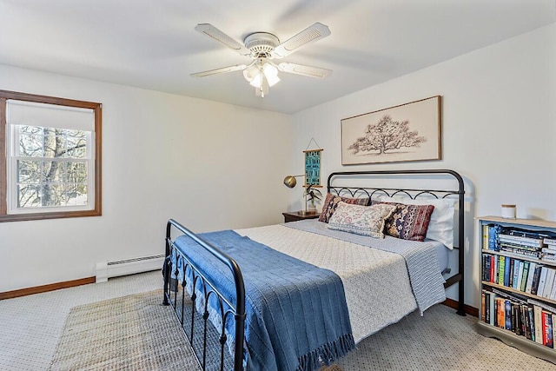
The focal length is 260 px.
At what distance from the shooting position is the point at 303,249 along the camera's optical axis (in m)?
2.11

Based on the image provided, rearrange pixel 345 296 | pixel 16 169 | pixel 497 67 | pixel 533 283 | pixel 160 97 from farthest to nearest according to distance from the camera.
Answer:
pixel 160 97 → pixel 16 169 → pixel 497 67 → pixel 533 283 → pixel 345 296

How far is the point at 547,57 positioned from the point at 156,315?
3.85 meters

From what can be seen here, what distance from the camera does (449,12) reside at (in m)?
1.81

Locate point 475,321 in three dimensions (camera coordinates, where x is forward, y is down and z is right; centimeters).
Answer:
(229, 121, 175)

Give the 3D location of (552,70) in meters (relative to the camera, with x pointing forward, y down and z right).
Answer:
(1.97, -0.87, 2.09)

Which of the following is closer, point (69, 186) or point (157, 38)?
point (157, 38)

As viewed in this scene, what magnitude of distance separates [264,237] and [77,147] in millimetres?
2523

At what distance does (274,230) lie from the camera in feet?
9.34

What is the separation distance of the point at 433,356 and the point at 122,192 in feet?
11.7

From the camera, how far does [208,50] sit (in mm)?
2314

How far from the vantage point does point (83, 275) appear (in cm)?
306

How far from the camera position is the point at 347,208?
2.79 meters

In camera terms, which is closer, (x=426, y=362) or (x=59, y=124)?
(x=426, y=362)

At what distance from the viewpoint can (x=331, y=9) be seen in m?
1.76

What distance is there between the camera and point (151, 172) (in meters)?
3.45

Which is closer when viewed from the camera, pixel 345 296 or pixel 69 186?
pixel 345 296

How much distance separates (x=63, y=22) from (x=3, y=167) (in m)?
1.78

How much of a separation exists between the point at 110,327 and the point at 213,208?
198 centimetres

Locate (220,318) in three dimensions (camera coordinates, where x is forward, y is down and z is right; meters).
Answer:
(1.48, 0.76, -0.33)

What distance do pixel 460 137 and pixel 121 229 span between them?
3955 millimetres

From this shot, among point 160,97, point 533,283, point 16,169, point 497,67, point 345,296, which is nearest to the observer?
point 345,296

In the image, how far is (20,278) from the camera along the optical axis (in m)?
2.76
